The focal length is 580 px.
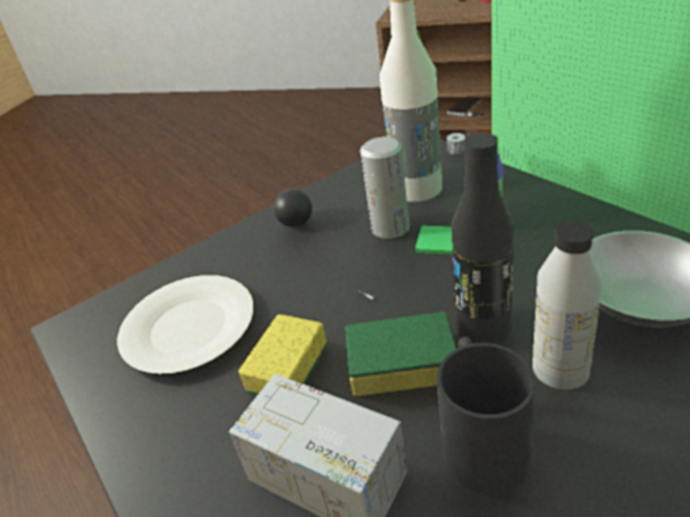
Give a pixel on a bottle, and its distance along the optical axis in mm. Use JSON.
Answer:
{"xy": [412, 100], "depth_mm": 777}

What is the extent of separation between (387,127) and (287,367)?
391 mm

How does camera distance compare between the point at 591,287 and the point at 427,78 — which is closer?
the point at 591,287

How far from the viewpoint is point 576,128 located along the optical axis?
41.44 inches

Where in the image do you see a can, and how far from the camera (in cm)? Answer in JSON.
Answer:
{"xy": [386, 187], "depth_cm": 75.4}

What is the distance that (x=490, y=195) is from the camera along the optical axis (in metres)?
0.536

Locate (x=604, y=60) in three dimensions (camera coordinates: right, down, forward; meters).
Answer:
(0.424, -0.323, 0.943)

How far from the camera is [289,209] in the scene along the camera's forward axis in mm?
828

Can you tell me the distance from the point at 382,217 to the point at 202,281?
0.832 feet

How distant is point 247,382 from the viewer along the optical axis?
61.5cm

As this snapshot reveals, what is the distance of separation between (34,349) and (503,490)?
1825mm

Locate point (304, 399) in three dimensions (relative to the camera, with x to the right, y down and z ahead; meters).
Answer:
(-0.036, 0.123, 0.521)

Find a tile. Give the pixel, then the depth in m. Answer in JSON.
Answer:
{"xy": [435, 240], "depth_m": 0.783}

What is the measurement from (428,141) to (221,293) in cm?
35.5

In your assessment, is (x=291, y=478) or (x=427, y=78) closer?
(x=291, y=478)

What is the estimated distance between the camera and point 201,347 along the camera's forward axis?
2.263 feet

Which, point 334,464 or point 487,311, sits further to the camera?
point 487,311

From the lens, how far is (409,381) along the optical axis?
0.596 metres

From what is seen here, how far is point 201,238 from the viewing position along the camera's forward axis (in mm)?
2304

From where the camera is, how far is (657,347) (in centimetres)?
60.3
